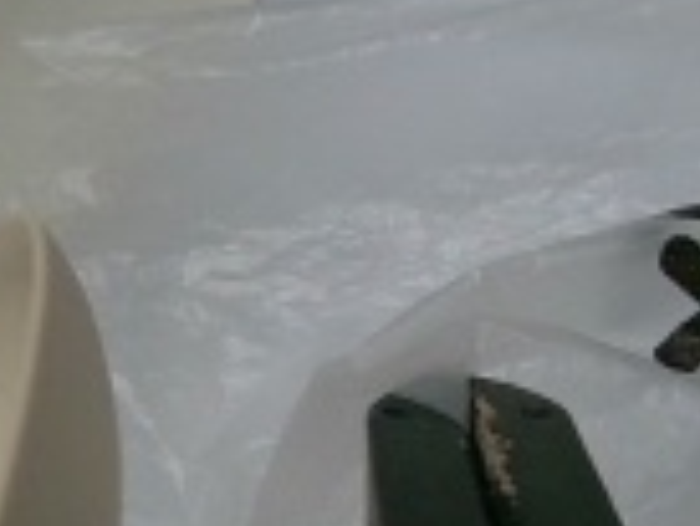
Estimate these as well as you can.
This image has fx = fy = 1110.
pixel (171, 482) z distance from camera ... 24.1 centimetres
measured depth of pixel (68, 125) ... 26.5 centimetres
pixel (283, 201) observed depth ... 27.0 centimetres
